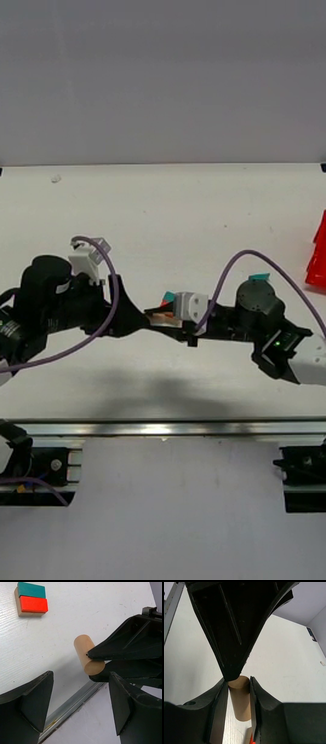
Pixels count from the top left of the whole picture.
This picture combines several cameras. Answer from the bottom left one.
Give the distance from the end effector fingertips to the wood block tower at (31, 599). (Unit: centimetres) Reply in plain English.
Something like 20.3 cm.
